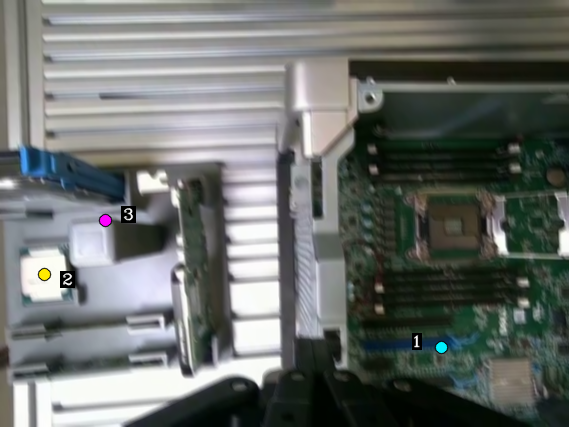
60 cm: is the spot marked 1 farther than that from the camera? no
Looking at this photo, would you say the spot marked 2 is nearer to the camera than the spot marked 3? no
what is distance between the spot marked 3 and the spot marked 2 approximately 17.4 cm
